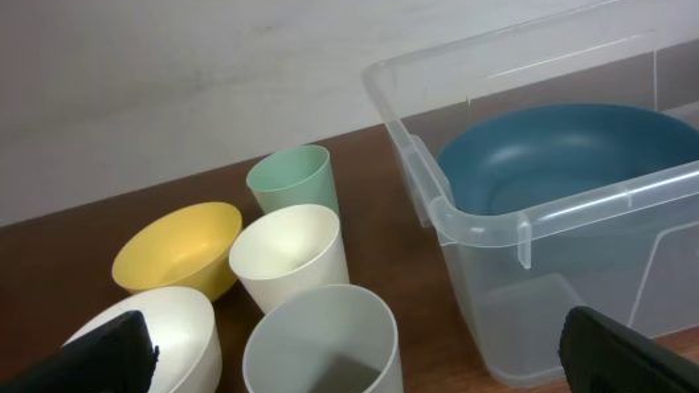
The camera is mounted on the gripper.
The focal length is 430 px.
What distance is the surface at (84,168) from the camera at? Tell me briefly.
0.616 metres from the camera.
Are the camera and the surface at (597,17) more than 0.2 metres apart? Return a boolean.
True
How far does the camera sit from the surface at (464,363)? Answer in a sentence.
That's 0.275 metres.
Give the depth of the surface at (544,326) relative to the camera. Tell me briefly.
Close to 0.218 metres.
For my depth test, please say which of the surface at (519,5) and the surface at (274,156) is the farther object. Tell me briefly.
Looks like the surface at (519,5).
How far from the camera would you say the surface at (182,101) is? Tell me briefly.
Roughly 0.581 metres.
